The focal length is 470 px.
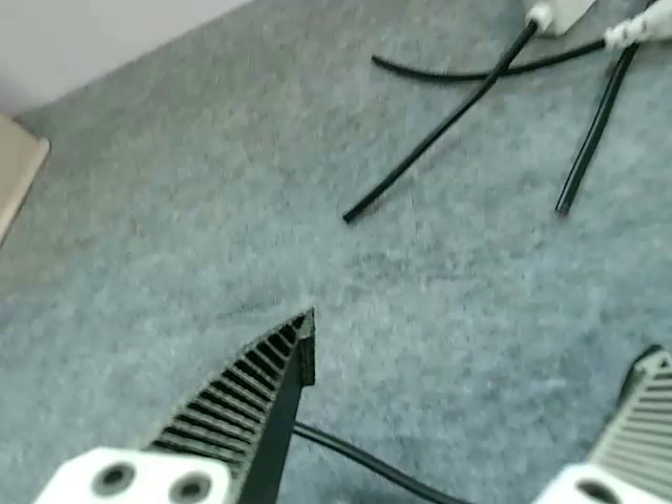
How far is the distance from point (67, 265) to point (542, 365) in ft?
0.959

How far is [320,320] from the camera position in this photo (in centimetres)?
20.5

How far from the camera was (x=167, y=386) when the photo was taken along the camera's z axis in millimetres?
225

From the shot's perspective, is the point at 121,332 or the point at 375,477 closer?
the point at 375,477

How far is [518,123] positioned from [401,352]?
0.115 metres

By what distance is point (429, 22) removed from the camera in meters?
0.275

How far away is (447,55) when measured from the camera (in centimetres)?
25.4

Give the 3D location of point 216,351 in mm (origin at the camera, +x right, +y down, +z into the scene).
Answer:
(-56, 46, 222)

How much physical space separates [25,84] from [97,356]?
35.0cm

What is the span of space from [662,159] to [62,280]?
329 millimetres

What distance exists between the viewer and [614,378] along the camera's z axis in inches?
5.79

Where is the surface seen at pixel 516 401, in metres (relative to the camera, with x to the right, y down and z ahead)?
(0.059, 0.049, 0.155)

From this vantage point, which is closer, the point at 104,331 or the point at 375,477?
the point at 375,477

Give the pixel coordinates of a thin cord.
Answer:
[368,462]

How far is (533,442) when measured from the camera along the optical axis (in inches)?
5.82

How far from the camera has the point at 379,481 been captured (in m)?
0.162

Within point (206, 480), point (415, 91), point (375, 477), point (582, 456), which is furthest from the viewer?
point (415, 91)

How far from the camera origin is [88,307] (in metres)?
0.281
